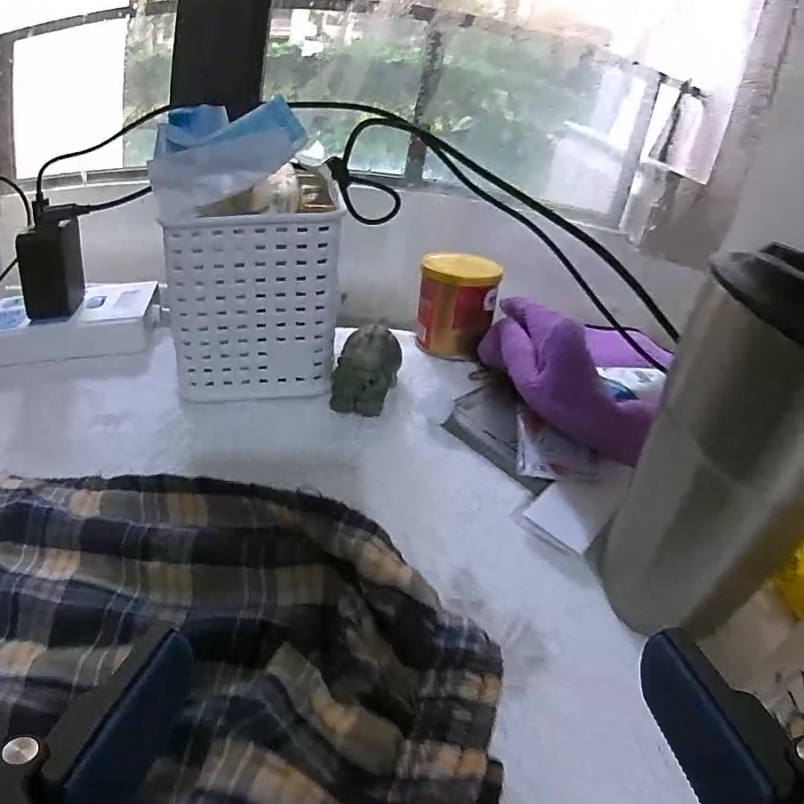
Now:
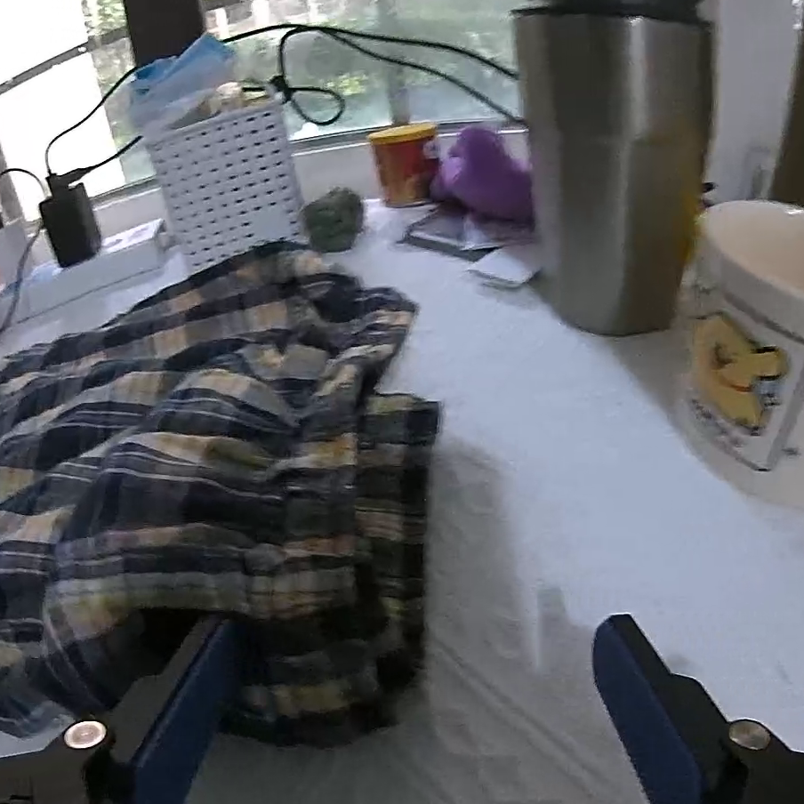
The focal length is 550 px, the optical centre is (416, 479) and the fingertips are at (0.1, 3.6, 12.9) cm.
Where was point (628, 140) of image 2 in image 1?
[765, 499]
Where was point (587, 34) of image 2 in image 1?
[790, 369]
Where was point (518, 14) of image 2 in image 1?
[727, 295]
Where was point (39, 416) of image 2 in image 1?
out of view
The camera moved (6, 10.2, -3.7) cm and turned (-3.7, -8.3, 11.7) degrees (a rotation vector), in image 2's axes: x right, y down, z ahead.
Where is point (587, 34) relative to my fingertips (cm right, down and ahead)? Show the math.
Match in image 1: (790, 369)
Lens distortion: too large to triangulate
Depth by eye: about 14.3 cm
Right of the camera: about 6.2 cm
Down from the camera: about -16.2 cm
Offset = (right, down, depth) - fingertips = (6.2, -16.2, 14.3) - (0.1, 3.6, 12.9) = (6.1, -19.8, 1.4) cm
Between the fingers? no
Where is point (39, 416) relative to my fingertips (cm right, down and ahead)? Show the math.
Match in image 1: out of view, so can't triangulate
Depth by eye: about 20.7 cm
Right of the camera: about -17.2 cm
Down from the camera: about -2.9 cm
Offset = (right, down, depth) - fingertips = (-17.2, -2.9, 20.7) - (0.1, 3.6, 12.9) = (-17.3, -6.5, 7.8) cm
Between the fingers? no
